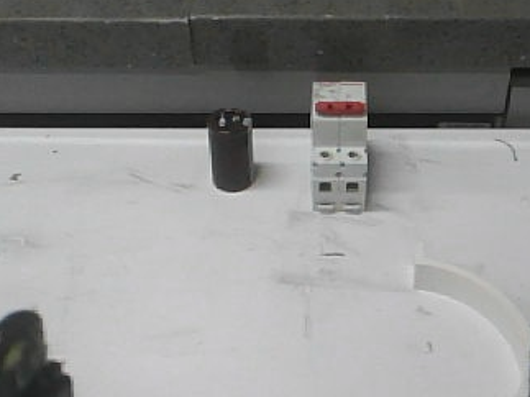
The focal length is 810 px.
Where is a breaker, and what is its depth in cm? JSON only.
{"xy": [340, 102], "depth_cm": 50.7}
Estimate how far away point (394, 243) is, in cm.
50.7
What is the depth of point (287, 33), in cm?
55.7
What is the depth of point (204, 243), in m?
0.513
